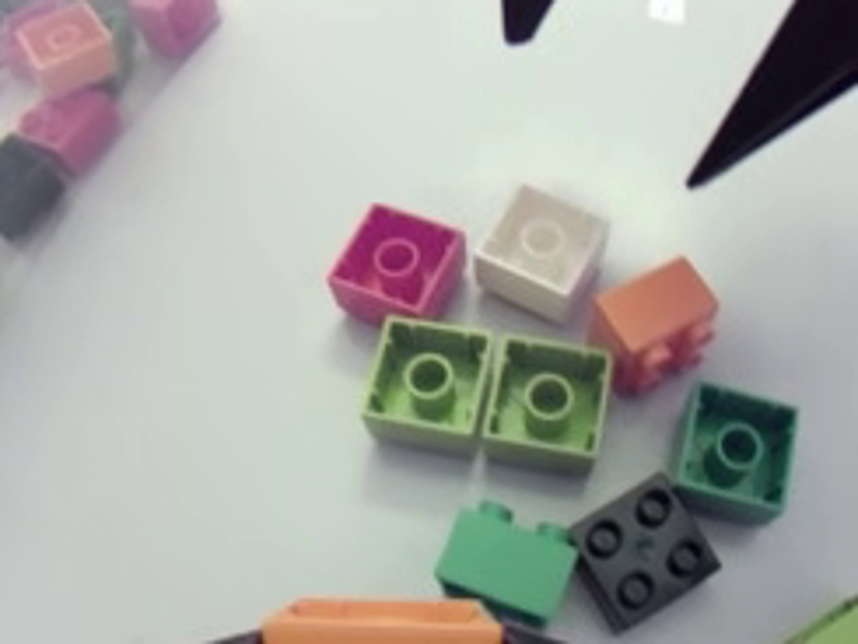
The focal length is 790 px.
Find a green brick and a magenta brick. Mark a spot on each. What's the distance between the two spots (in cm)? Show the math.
Green brick: pixel (555, 376), depth ≈ 21.6 cm
Magenta brick: pixel (397, 271), depth ≈ 24.5 cm
Gap in the image plane ≈ 5.5 cm
Depth gap = 24.5 - 21.6 = 2.9 cm
Distance = √(gap in the image plane² + depth gap²) = √(5.5² + 2.9²) = 6.2 cm
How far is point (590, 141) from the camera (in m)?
0.27
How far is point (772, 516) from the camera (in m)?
0.20
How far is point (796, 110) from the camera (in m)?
0.15
